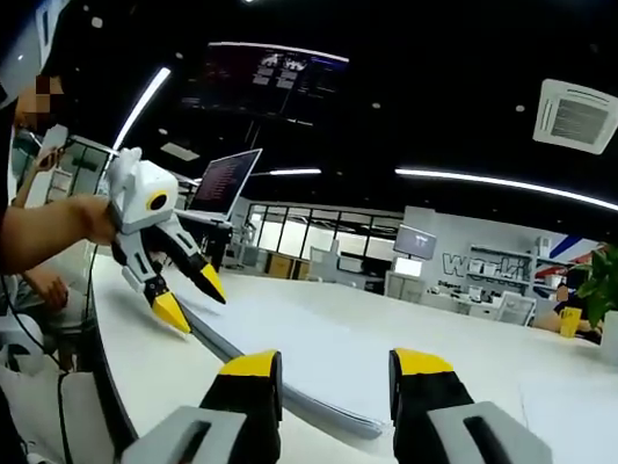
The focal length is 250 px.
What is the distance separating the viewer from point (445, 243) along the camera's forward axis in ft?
15.801

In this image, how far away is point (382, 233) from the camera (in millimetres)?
5367

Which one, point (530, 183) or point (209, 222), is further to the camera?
point (530, 183)

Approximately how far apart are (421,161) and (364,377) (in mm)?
3936

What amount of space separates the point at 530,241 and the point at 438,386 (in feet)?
18.999

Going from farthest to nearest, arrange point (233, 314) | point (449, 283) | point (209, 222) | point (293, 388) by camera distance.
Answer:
1. point (449, 283)
2. point (209, 222)
3. point (233, 314)
4. point (293, 388)

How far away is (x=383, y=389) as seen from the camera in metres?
0.173

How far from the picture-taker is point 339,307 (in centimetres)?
63.2

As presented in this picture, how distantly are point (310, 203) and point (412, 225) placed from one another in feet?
8.175

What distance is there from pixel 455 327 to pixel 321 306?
410mm

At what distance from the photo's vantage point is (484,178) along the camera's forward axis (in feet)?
9.469

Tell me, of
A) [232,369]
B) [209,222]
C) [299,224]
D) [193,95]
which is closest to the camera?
[232,369]

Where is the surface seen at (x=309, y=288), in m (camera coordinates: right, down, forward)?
(-0.002, 0.214, 0.916)

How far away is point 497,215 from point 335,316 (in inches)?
216.16

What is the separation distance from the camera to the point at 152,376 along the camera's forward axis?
0.130 m

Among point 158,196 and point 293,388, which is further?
point 158,196

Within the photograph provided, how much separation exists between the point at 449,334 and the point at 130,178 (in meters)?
0.677

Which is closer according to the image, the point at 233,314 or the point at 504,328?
the point at 233,314

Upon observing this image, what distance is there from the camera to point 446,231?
15.934ft

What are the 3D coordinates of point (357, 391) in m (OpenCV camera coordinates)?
(0.036, 0.128, 0.163)

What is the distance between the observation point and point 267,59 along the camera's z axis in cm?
73.5

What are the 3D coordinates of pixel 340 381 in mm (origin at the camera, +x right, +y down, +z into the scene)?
(24, 126, 178)

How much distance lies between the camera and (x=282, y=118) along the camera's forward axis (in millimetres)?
747
